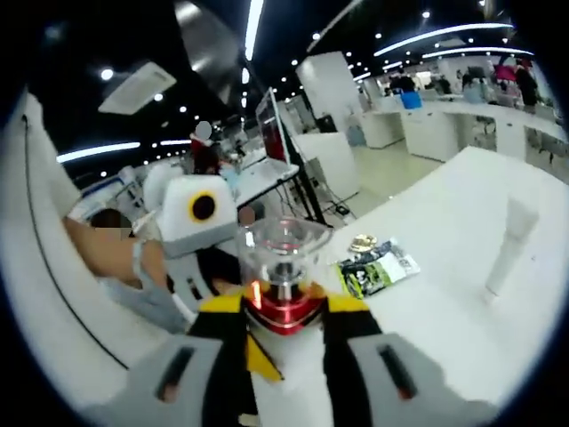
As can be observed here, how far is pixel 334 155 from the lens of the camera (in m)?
1.849

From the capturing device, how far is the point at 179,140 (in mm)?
4534

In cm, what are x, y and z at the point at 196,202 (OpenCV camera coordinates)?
(-7.4, -0.8, 14.3)

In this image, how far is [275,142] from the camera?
55.7 cm

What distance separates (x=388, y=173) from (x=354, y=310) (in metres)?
2.609

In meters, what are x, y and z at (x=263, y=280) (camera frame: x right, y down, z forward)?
(-0.011, 0.034, 0.088)

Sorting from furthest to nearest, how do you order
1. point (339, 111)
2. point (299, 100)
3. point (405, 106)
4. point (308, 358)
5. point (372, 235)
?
point (299, 100), point (339, 111), point (405, 106), point (372, 235), point (308, 358)

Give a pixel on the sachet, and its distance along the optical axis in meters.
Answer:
(377, 266), 0.345 meters

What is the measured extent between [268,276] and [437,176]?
704mm

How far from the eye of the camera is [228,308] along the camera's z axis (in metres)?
0.090

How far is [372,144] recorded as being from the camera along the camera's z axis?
10.583ft

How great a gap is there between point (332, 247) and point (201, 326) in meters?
0.423

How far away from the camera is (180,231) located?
0.140 m

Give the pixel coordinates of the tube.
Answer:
[511,245]

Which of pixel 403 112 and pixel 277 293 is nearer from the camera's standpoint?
pixel 277 293

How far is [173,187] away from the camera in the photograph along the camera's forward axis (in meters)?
0.136

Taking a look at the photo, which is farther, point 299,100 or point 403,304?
point 299,100

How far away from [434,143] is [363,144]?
1.920m

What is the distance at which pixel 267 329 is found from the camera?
0.300 ft
